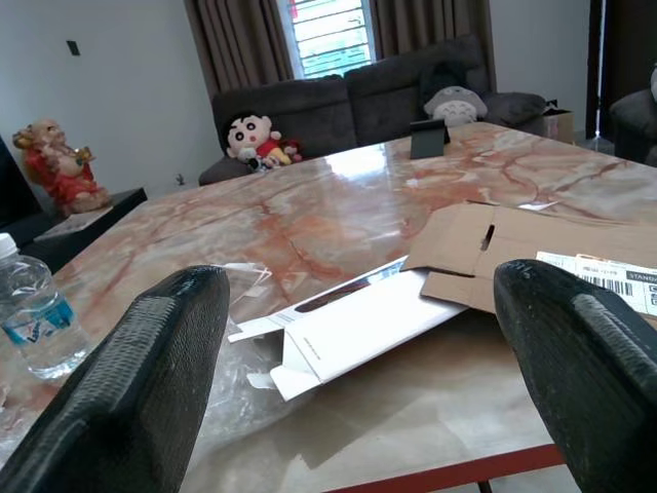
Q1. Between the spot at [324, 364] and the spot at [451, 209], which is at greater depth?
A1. The spot at [451, 209].

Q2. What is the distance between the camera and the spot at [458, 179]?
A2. 64 cm.

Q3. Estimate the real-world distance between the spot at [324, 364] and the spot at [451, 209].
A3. 21 cm.

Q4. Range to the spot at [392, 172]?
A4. 76 cm.

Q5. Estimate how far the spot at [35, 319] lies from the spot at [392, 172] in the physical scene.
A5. 58 cm.

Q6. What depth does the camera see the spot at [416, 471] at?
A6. 22 cm.

